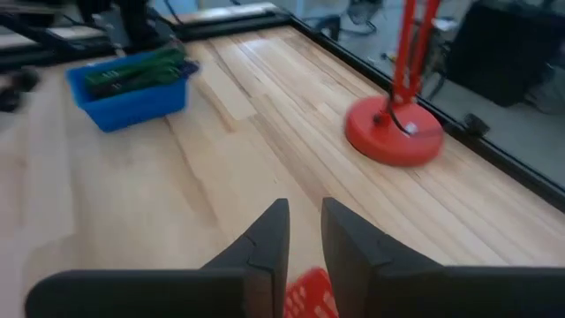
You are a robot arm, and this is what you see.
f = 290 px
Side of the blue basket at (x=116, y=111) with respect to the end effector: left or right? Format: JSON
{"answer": "left"}
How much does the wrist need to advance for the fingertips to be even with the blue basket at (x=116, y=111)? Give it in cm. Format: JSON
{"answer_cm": 29.6}
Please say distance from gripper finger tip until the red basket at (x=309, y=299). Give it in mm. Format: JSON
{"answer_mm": 157}
